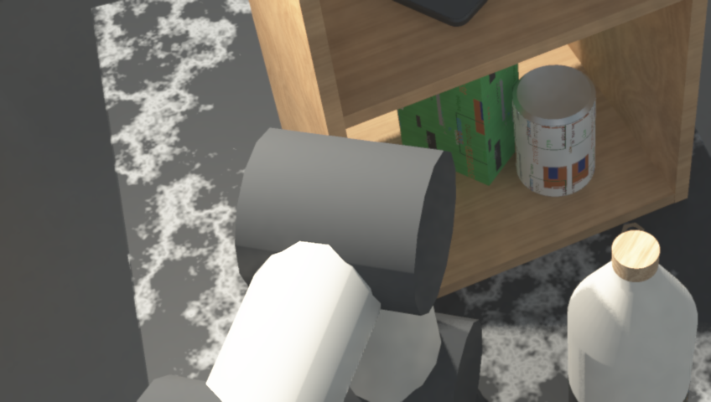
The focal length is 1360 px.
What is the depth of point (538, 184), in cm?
126.9
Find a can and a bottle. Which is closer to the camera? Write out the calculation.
Can: at (554, 130), depth ≈ 120.1 cm
Bottle: at (630, 329), depth ≈ 89.7 cm
Compare the depths: 89.7 < 120.1
Answer: bottle
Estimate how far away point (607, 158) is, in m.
1.30
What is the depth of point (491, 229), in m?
1.27
